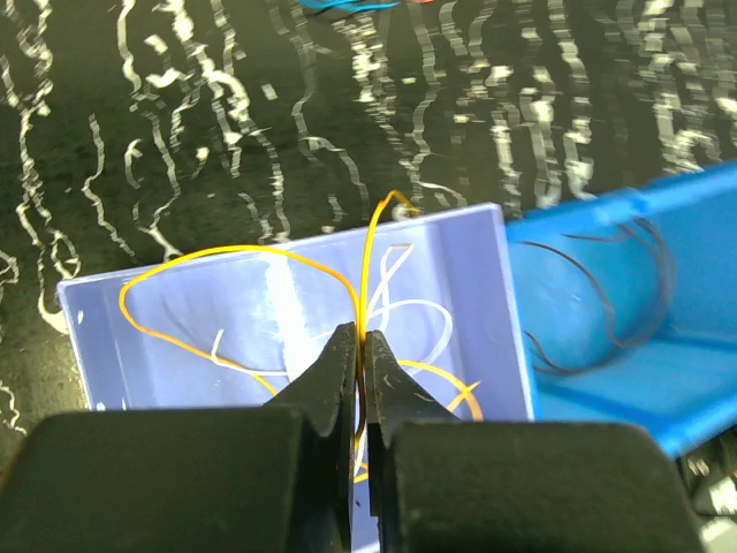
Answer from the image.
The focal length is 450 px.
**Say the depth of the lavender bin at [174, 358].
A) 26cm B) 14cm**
A) 26cm

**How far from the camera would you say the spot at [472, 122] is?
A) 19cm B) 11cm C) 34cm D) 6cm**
C) 34cm

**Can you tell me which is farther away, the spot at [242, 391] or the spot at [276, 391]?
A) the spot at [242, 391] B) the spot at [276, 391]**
A) the spot at [242, 391]

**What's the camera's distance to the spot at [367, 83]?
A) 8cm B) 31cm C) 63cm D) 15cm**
B) 31cm

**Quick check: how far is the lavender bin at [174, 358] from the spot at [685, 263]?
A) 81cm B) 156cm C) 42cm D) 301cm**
C) 42cm

